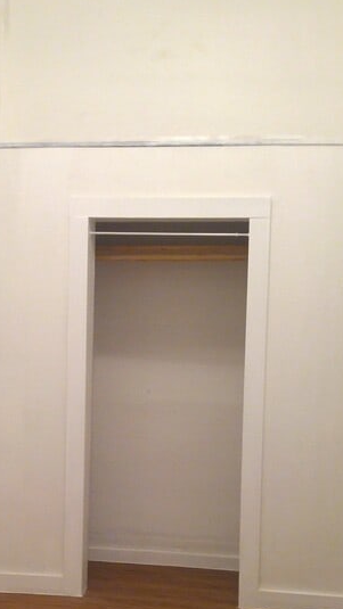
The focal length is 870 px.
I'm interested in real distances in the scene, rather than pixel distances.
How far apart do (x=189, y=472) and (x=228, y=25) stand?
7.98 ft

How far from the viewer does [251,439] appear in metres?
4.14

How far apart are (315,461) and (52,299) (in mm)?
1479

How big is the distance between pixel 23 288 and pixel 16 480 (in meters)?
0.95

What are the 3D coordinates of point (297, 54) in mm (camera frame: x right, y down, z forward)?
(663, -1302, 4818)

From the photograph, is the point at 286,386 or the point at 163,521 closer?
the point at 286,386

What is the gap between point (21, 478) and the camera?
423 centimetres

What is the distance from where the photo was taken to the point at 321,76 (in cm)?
480

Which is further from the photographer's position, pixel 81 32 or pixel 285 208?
pixel 81 32

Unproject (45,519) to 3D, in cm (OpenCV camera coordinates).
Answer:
(-63, 107, 422)

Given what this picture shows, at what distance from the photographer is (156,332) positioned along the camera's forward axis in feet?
16.2

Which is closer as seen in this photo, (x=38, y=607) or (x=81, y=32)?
(x=38, y=607)

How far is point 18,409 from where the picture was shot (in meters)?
4.25

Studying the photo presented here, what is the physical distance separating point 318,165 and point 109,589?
2.34 m

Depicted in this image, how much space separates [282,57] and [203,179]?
104cm

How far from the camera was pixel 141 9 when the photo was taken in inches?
195

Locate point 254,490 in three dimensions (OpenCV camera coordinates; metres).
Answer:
(0.40, 0.89, 4.13)

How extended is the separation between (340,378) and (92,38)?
2343 mm

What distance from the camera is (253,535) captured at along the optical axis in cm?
412

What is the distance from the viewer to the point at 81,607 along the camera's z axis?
4065mm

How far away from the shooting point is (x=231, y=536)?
483 centimetres
